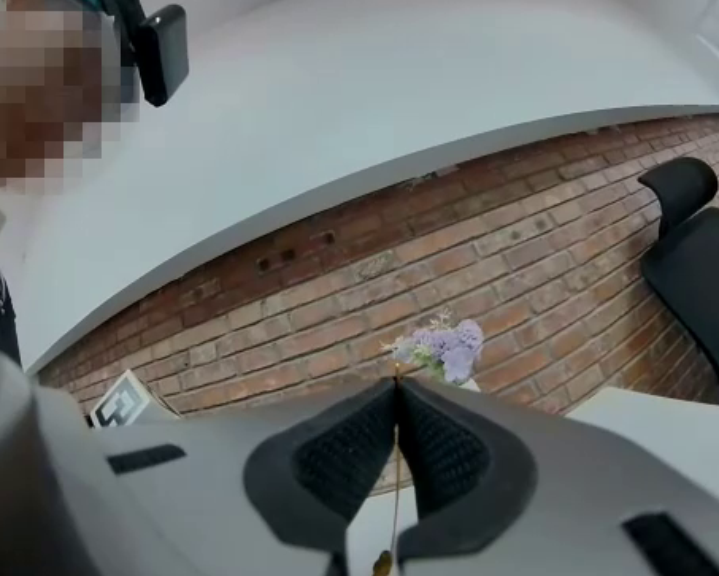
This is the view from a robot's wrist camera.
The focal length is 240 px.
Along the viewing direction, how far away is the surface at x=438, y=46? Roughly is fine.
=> Roughly 53 cm
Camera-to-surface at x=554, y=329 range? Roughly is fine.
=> Roughly 46 cm
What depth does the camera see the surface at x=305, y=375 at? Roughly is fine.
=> Roughly 57 cm
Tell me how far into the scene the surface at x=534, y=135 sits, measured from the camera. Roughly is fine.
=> Roughly 48 cm
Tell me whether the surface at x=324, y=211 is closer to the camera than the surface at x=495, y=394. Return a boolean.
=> False
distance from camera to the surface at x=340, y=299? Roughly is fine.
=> Roughly 59 cm
